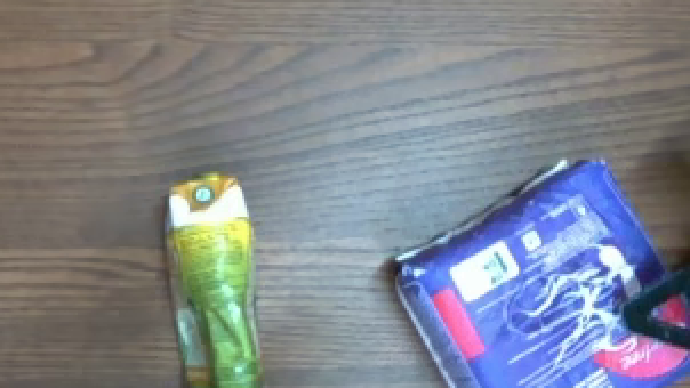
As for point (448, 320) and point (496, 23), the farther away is point (496, 23).
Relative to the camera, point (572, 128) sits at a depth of 46.5 cm.
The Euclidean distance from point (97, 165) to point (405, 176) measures 18.2 cm.
